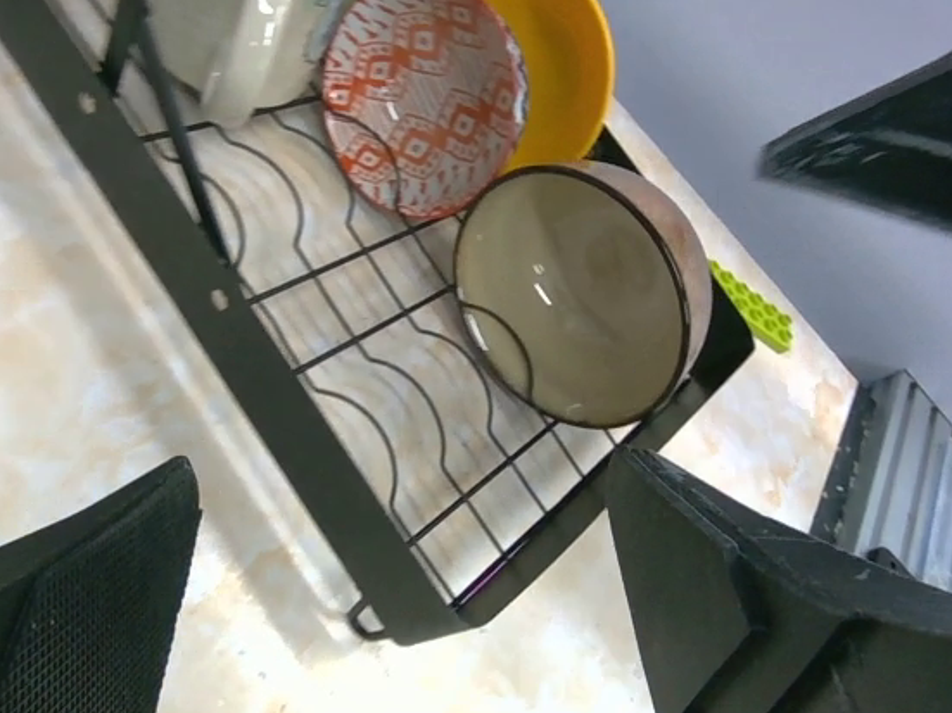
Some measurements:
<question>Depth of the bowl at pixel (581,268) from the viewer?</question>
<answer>37.0 centimeters.</answer>
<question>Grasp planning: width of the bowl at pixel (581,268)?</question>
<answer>12.6 centimeters.</answer>
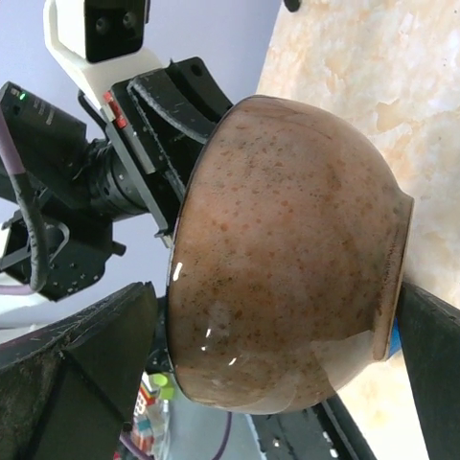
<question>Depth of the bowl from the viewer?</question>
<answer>11.9 centimeters.</answer>
